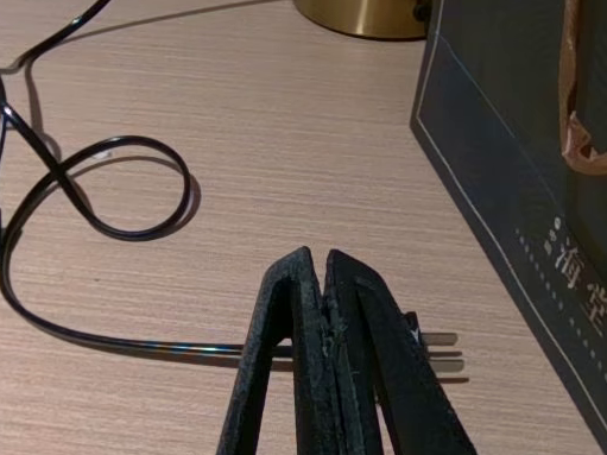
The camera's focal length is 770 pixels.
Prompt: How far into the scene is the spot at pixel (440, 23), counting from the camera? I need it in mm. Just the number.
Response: 367

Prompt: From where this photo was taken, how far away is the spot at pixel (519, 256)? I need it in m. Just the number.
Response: 0.319

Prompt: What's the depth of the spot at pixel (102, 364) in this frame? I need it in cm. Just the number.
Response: 28.6

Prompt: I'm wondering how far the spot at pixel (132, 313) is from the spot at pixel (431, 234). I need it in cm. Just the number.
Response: 14.1

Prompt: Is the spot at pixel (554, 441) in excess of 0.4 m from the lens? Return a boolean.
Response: false

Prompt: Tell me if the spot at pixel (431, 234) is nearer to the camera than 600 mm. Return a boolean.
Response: true

